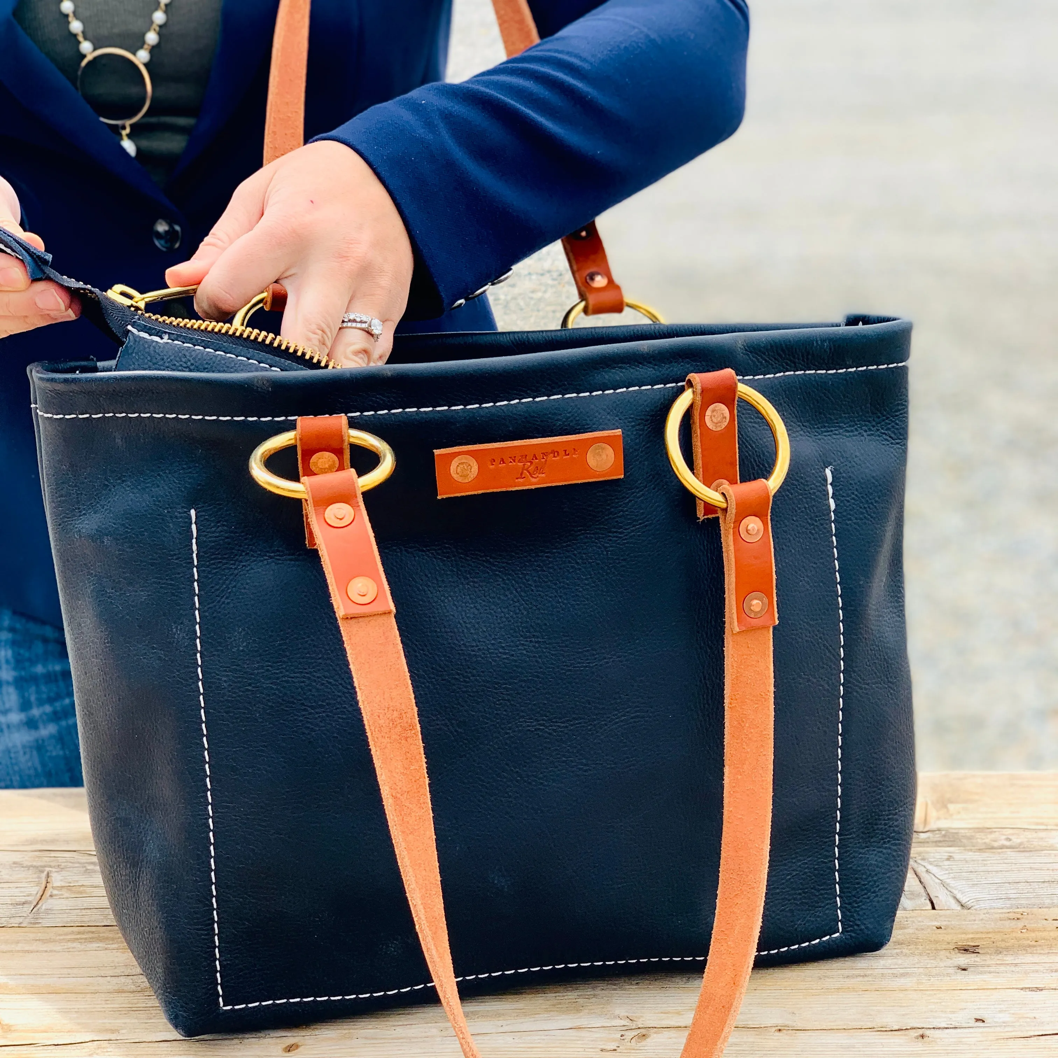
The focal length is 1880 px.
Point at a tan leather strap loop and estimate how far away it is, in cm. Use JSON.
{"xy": [714, 431], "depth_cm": 74.0}
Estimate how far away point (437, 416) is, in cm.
71.6
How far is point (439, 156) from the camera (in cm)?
78.6
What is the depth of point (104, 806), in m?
0.746
